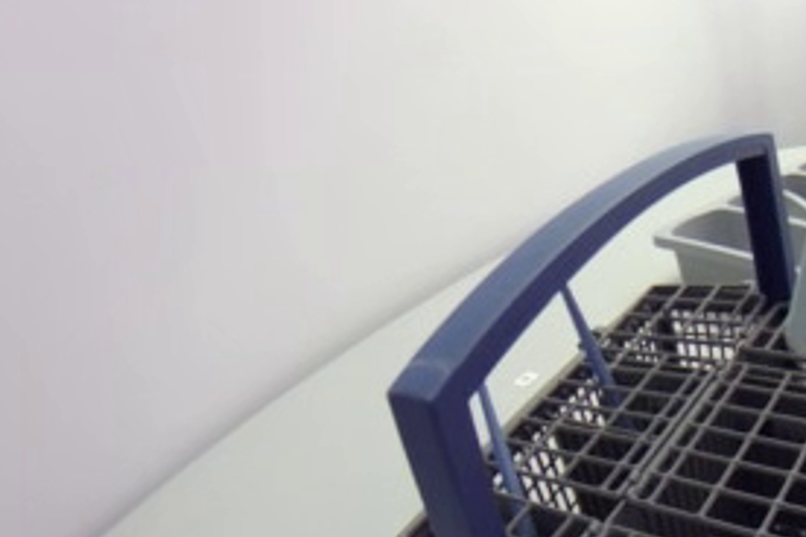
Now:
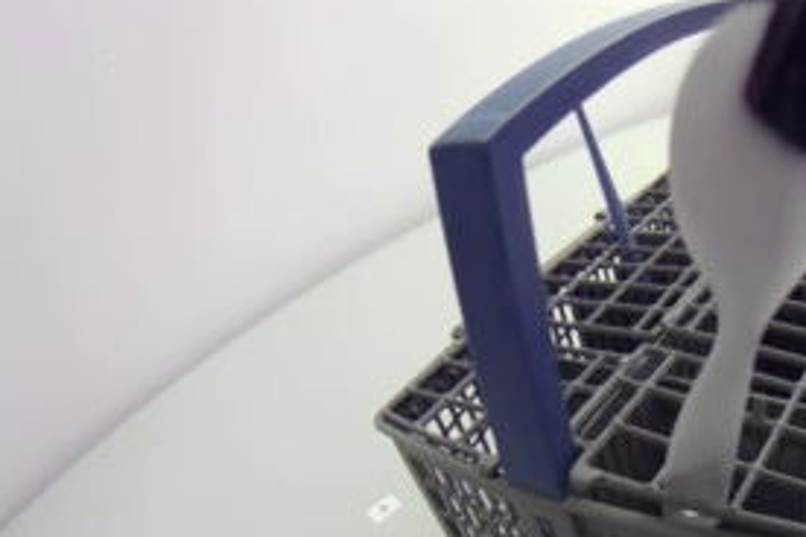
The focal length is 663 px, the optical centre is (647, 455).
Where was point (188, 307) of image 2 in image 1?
[185, 399]
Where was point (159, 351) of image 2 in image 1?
[159, 442]
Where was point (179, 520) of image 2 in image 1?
out of view
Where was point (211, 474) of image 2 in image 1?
out of view
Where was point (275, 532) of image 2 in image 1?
out of view
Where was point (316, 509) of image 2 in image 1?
out of view
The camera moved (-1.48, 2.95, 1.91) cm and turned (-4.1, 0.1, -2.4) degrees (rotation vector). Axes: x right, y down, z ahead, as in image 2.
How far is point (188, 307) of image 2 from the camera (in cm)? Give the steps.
Same point in image 1: (185, 399)
Lens distortion: too large to triangulate
Depth ≈ 52.5 cm
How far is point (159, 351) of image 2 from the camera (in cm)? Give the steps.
Same point in image 1: (159, 442)
Lens distortion: too large to triangulate
Depth ≈ 51.7 cm
